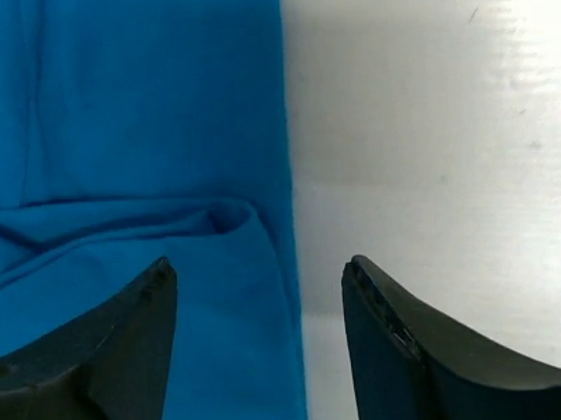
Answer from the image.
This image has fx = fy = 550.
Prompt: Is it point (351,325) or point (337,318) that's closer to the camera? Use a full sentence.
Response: In the depth comparison of point (351,325) and point (337,318), the closer one is point (351,325).

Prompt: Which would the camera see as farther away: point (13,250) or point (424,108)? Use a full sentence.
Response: Checking point (13,250) against point (424,108), the farther from the camera turns out to be point (13,250).

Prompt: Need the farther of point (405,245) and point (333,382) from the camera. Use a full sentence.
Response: From the camera's viewpoint, the farther of point (405,245) and point (333,382) is point (333,382).

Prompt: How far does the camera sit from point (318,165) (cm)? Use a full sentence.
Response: Point (318,165) is at a depth of 17.9 cm.

